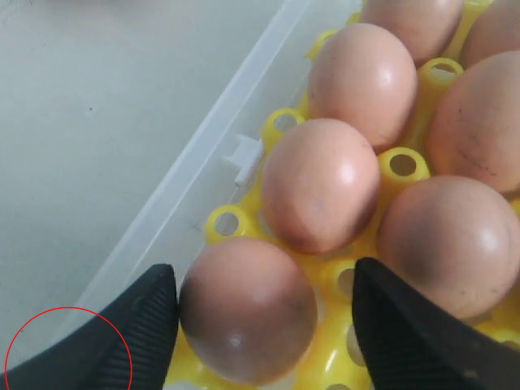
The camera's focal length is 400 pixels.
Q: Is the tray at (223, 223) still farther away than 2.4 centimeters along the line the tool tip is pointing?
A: yes
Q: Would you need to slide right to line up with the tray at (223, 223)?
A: no
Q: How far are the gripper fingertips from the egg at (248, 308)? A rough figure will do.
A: About 1 centimeter from the egg at (248, 308).
